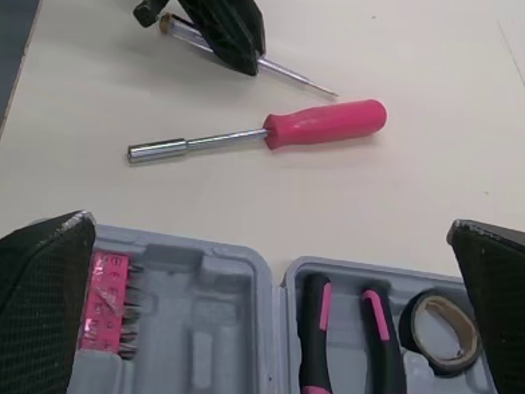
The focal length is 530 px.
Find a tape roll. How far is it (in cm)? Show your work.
Position in the image: (430, 302)
Endpoints: (407, 305), (473, 363)
Span in the image = √((473 − 407)² + (363 − 305)²) = 88 px
True span ≈ 4.3 cm
Distance from the camera = focal length × true span ÷ span in the image = 530 × 4.3 ÷ 88 = 25.9 cm
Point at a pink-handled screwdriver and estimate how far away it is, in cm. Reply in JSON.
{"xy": [314, 125], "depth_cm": 33.1}
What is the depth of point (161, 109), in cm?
33.1
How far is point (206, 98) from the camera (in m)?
0.345
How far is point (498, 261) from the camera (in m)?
0.084
